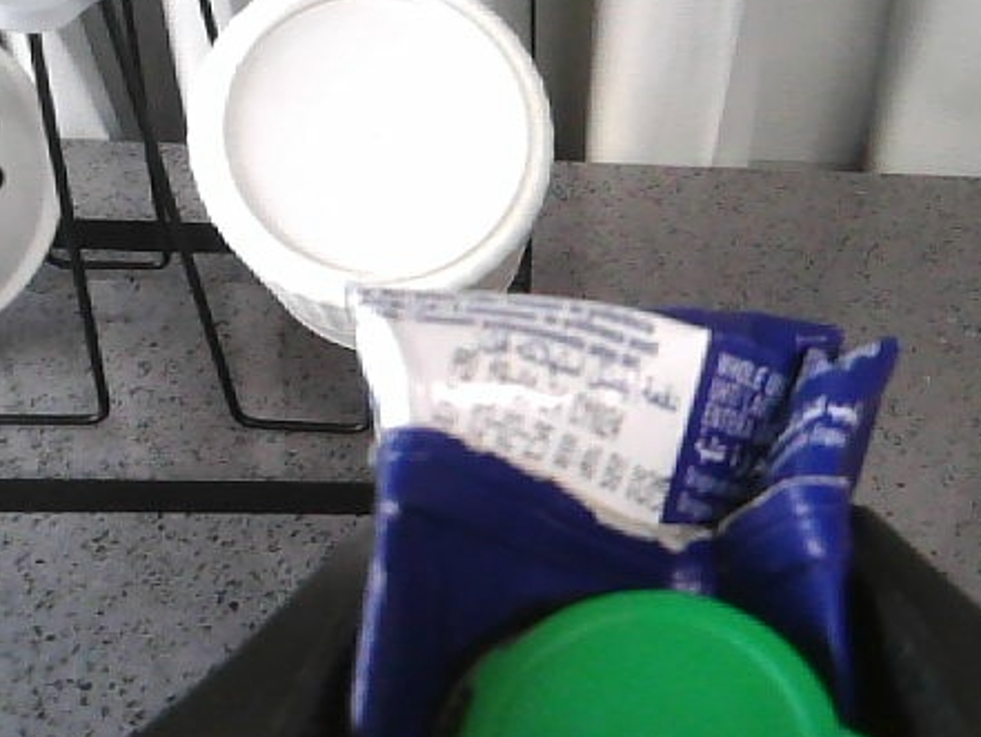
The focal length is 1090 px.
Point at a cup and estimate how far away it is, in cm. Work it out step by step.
Pixel: (370, 119)
Opposite edges: (206, 204), (539, 79)
Size in pixels = √((539 − 206)² + (204 − 79)²) = 356 px
True size ≈ 7.2 cm
Depth = focal length × true size / size in pixels = 1090 × 7.2 / 356 = 22.0 cm
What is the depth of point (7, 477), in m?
0.333
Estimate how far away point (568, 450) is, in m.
0.096
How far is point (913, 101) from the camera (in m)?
0.495
